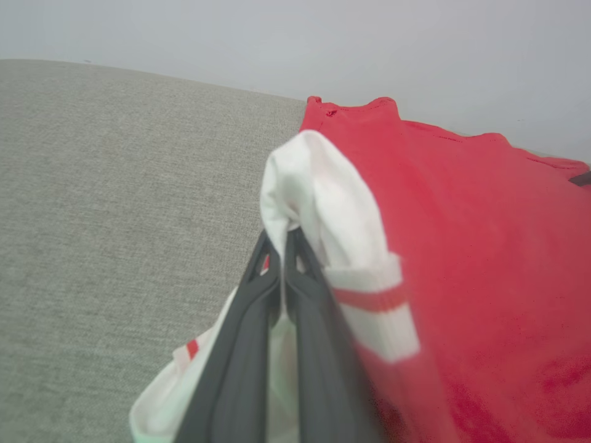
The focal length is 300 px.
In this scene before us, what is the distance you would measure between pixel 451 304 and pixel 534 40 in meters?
0.495

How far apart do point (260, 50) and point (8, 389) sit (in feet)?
1.583

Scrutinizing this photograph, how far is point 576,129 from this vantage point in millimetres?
522

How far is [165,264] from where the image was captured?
146 millimetres

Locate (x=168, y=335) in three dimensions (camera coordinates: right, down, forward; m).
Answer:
(-0.052, 0.047, 0.124)

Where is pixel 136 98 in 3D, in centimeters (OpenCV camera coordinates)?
(-14.4, -11.2, 26.6)

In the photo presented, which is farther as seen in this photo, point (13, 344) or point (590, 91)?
point (590, 91)

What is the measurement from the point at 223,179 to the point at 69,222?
0.284 feet

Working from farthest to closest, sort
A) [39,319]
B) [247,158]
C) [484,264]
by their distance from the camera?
[247,158] > [484,264] > [39,319]

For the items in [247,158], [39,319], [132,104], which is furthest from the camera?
[132,104]

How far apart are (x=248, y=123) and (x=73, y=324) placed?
0.642 feet

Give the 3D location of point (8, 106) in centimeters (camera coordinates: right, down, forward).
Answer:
(-22.6, -9.0, 22.4)

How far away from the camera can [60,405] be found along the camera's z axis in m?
0.103

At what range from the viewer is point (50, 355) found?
113 millimetres

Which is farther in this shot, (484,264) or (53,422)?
(484,264)

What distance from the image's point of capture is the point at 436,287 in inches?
6.82

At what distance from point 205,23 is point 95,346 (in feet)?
1.545

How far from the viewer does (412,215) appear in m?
0.211

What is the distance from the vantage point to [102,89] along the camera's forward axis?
269 mm

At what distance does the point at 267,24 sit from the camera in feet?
1.414

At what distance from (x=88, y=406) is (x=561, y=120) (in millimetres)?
727

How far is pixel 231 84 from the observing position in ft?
1.614

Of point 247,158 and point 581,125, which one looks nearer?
point 247,158
